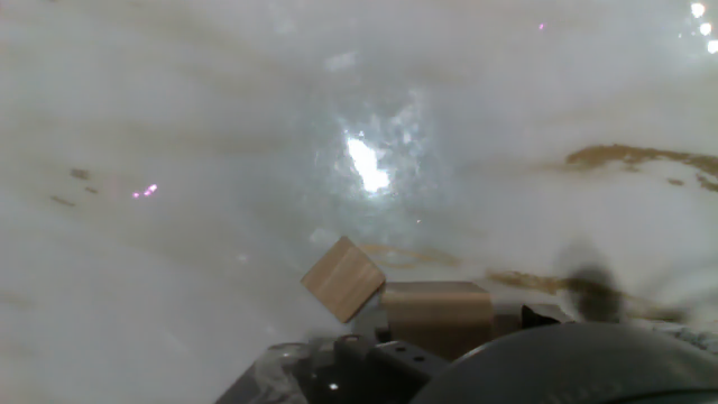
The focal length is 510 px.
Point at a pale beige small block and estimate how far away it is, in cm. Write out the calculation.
Location: (344, 278)
Edge pixels: (322, 302), (366, 256)
Size in pixels = sqrt((366 - 322)^2 + (302 - 256)^2) = 64 px
Real size: about 3.0 cm
Depth = focal length * real size / size in pixels = 510 * 3.0 / 64 = 23.9 cm
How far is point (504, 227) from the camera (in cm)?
26.9
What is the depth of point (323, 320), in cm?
26.6
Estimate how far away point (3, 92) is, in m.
0.271
